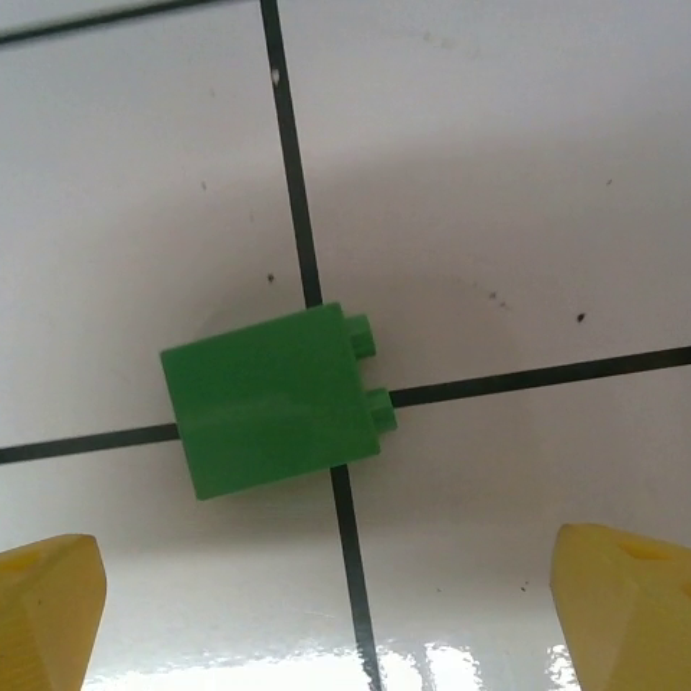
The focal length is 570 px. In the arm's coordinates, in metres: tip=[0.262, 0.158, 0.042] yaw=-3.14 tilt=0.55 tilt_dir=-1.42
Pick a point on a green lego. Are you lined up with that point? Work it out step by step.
Green lego: at (272, 403)
Where the gripper would land: (337, 519)
Error right in the image ~ -0.011 m
Error up in the image ~ 0.026 m
Image right, in the arm's axes = (cos(yaw), sin(yaw)) = (cos(-3.14), sin(-3.14)) = (-1.000, -0.002)
Image up, in the arm's axes = (-sin(yaw), cos(yaw)) = (0.002, -1.000)
Move = error right * image right + error up * image up = -0.011 * (-1.000, -0.002) + 0.026 * (0.002, -1.000) = (0.011, -0.026) m
Target = tip + move = (0.262, 0.158) + (0.011, -0.026) = (0.273, 0.132) m
Length of the move = sqrt(0.011**2 + (-0.026)**2) = 0.028 m
Lined up (within 0.02 m)? 0.028 >= 0.02, so no
